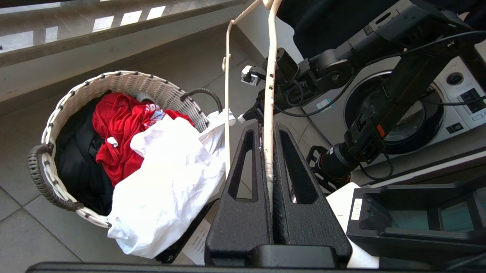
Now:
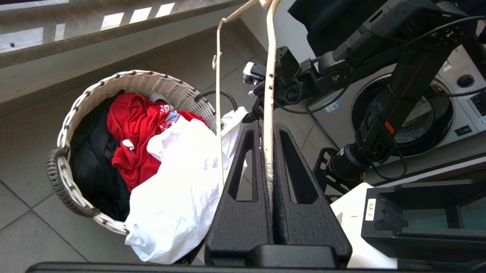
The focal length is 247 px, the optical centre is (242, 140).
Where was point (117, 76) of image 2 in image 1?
[103, 76]
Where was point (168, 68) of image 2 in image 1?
[159, 70]
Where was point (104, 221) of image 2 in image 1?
[87, 215]
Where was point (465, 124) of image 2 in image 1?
[456, 121]
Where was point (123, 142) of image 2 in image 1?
[108, 140]
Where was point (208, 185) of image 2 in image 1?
[190, 180]
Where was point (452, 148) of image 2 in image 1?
[444, 146]
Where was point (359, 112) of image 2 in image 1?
[352, 111]
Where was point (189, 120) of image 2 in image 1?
[173, 118]
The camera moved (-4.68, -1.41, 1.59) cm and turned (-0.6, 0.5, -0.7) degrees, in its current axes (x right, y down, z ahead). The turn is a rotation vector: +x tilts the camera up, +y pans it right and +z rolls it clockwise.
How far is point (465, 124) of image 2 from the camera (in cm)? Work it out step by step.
In image 1: (456, 121)
Lens distortion: small
Corrected for the turn = (456, 121) rotated by (0.6, -0.5, 0.7) degrees = (453, 121)
Disparity in x = 453 - 465 = -12 px
Pixels from centre = 453 - 242 = 211 px
Depth = (focal length * move right - pixels from centre * move ahead) / disparity = (247 * (-4.68) - 211 * 1.59) / (-12) = (-1155.96 - 335.49) / (-12) = -1491.45 / (-12) = 124.3 cm
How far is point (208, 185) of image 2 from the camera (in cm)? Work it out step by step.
In image 1: (190, 180)
Lens distortion: small
Corrected for the turn = (190, 180) rotated by (0.6, -0.5, 0.7) degrees = (187, 177)
Disparity in x = 187 - 208 = -21 px
Pixels from centre = 187 - 242 = -55 px
Depth = (focal length * move right - pixels from centre * move ahead) / disparity = (247 * (-4.68) - (-55) * 1.59) / (-21) = (-1155.96 - (-87.45)) / (-21) = -1068.51 / (-21) = 50.9 cm
